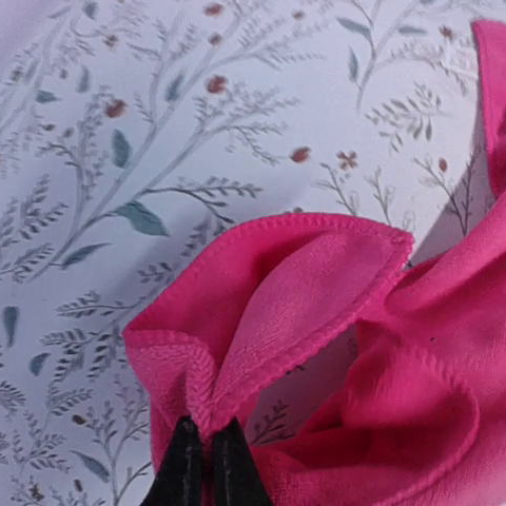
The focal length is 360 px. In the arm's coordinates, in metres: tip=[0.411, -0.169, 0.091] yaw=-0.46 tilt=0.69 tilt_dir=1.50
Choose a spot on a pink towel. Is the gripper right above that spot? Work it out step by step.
Pink towel: at (435, 421)
Going straight down, the gripper lands at: (207, 430)
Error right in the picture ≈ 0.087 m
Error up in the picture ≈ -0.020 m, after correcting for the viewing angle (in raw pixels, the point is above the landing spot)
Picture right, in the arm's axes = (cos(yaw), sin(yaw)) = (cos(-0.46), sin(-0.46)) = (0.896, -0.444)
Picture up, in the arm's axes = (-sin(yaw), cos(yaw)) = (0.444, 0.896)
Move = error right × picture right + error up × picture up = 0.087 × (0.896, -0.444) + (-0.020) × (0.444, 0.896) = (0.069, -0.057) m
Goal = tip + move = (0.411, -0.169) + (0.069, -0.057) = (0.480, -0.226) m
Length of the move = √(0.069² + (-0.057)²) = 0.089 m
Lined up (within 0.02 m)? 0.089 ≥ 0.02, so no
